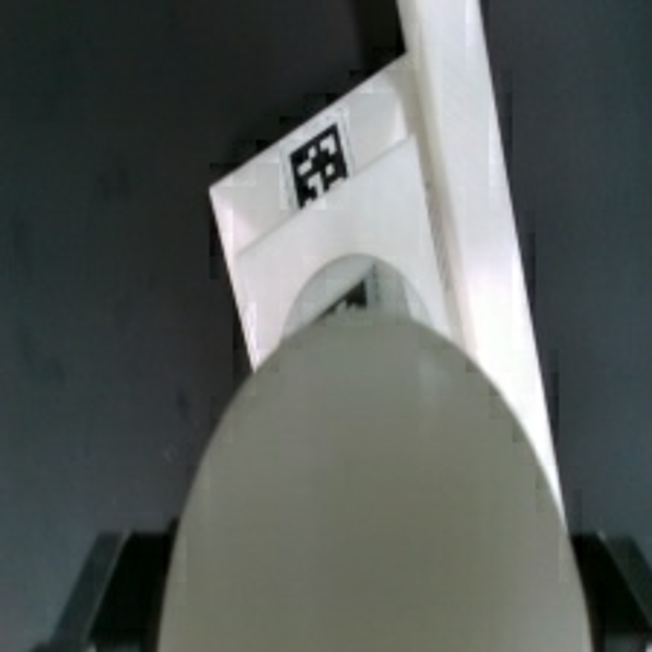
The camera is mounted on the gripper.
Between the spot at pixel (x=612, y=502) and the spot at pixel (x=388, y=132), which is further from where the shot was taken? the spot at pixel (x=612, y=502)
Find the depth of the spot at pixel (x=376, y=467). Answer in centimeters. 6.8 cm
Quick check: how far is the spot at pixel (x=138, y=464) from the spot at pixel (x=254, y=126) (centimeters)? 9.9 cm
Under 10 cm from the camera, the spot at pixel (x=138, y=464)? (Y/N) N
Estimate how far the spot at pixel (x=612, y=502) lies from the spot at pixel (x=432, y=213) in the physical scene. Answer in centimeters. 11.7 cm
